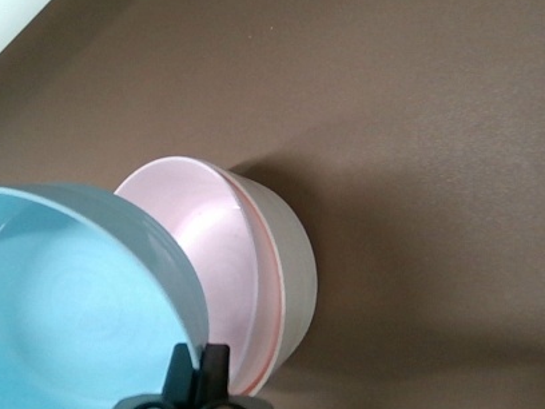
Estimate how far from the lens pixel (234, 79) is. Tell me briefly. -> Somewhere near 11.0 inches.
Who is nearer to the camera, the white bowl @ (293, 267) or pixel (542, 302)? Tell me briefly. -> The nearer one is pixel (542, 302).
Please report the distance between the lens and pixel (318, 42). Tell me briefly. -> Estimated at 9.8 inches.
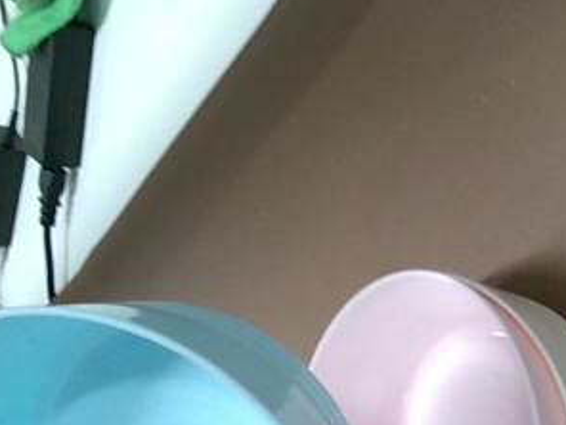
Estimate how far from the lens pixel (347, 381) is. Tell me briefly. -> Somewhere near 10.8 inches.
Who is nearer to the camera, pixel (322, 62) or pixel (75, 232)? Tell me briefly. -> The nearer one is pixel (322, 62).
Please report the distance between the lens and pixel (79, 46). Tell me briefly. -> Estimated at 23.8 inches.
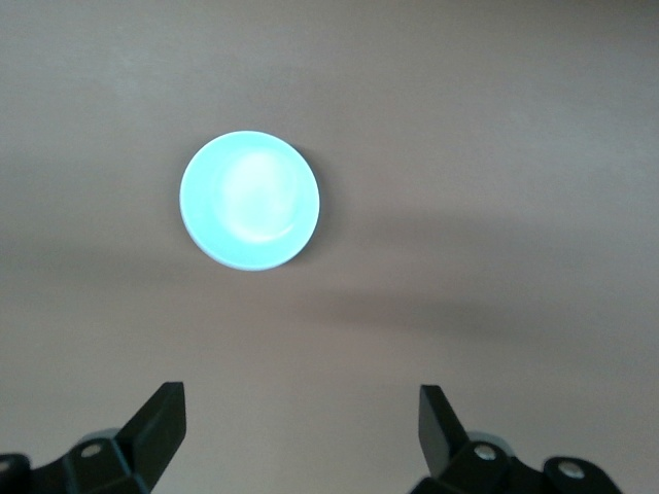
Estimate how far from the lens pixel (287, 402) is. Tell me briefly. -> Somewhere near 16.9 inches.
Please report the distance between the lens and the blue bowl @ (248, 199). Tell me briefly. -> Estimated at 14.8 inches.
